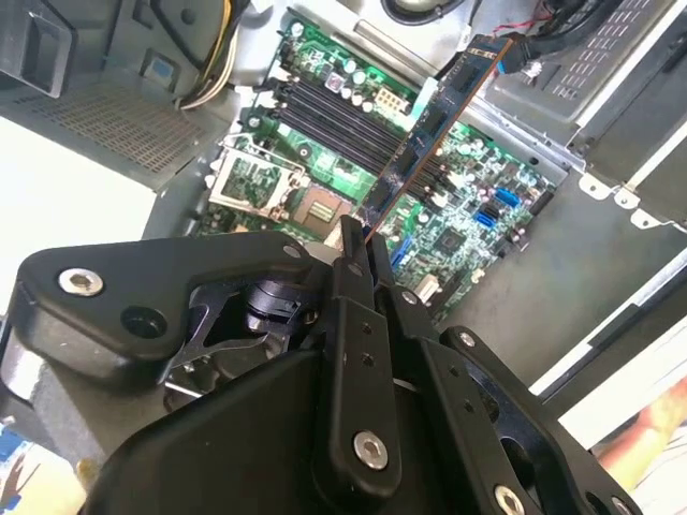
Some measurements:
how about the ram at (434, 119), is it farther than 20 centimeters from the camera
nope
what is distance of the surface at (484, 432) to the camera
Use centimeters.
About 7.6 centimeters from the camera.
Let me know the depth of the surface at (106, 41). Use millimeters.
Estimated at 299 millimeters.
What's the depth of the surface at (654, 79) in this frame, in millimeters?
The camera is 310 millimeters from the surface at (654, 79).
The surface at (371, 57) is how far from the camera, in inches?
It's 12.1 inches away.
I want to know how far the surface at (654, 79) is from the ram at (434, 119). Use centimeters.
Best guess: 27.1 centimeters.
